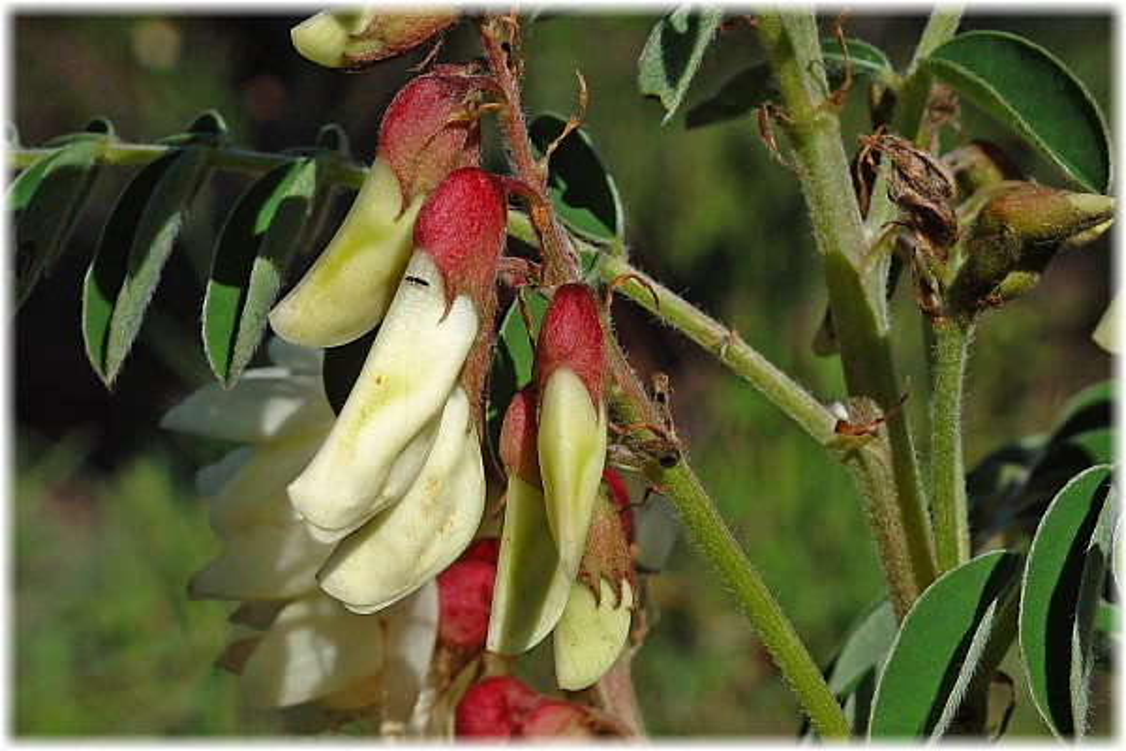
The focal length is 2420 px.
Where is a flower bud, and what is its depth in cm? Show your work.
Pixel: (571, 419)
Edge pixels: (571, 577), (575, 284)
Apparent size = sqrt((575 - 571)^2 + (577 - 284)^2) = 293 px
True size ≈ 2.0 cm
Depth = focal length * true size / apparent size = 2420 * 2.0 / 293 = 16.5 cm
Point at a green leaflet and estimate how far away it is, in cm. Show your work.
Pixel: (1066, 597)
Edge pixels: (1051, 731), (1083, 472)
Apparent size = sqrt((1083 - 1051)^2 + (731 - 472)^2) = 261 px
True size ≈ 1.9 cm
Depth = focal length * true size / apparent size = 2420 * 1.9 / 261 = 17.6 cm
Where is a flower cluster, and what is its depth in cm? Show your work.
Pixel: (415, 451)
Edge pixels: (415, 727), (432, 17)
Apparent size = sqrt((432 - 415)^2 + (727 - 17)^2) = 710 px
True size ≈ 5.0 cm
Depth = focal length * true size / apparent size = 2420 * 5.0 / 710 = 17.0 cm
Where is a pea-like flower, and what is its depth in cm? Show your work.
Pixel: (413, 412)
Edge pixels: (361, 611), (477, 171)
Apparent size = sqrt((477 - 361)^2 + (611 - 171)^2) = 455 px
True size ≈ 3.2 cm
Depth = focal length * true size / apparent size = 2420 * 3.2 / 455 = 17.0 cm
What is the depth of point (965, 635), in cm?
18.2
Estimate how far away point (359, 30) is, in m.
0.17
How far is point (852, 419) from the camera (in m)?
0.20
